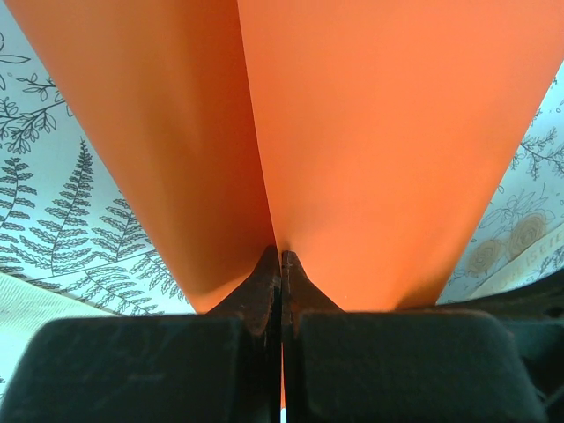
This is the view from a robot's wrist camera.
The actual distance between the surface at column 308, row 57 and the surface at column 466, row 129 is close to 9.5 centimeters.
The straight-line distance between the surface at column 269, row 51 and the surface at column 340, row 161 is 5.4 centimeters.
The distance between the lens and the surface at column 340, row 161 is 15.1 centimeters.
